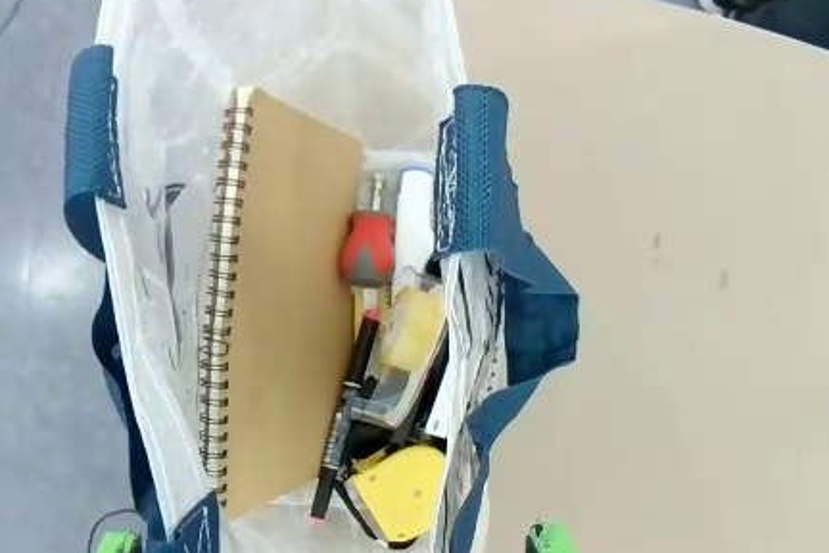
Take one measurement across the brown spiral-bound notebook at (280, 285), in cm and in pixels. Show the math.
True size ≈ 21.0 cm
Edges: (261, 504), (296, 110)
Size in the image = √((296 - 261)² + (504 - 110)²) = 396 px
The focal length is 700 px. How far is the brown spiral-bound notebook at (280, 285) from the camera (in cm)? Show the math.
Depth = focal length × true size / size in the image = 700 × 21.0 / 396 = 37.1 cm
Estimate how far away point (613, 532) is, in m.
0.453
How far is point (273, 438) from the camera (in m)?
0.371
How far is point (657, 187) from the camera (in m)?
0.428
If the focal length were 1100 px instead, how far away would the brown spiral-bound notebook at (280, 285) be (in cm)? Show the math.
Depth = focal length × true size / size in the image = 1100 × 21.0 / 396 = 58.3 cm
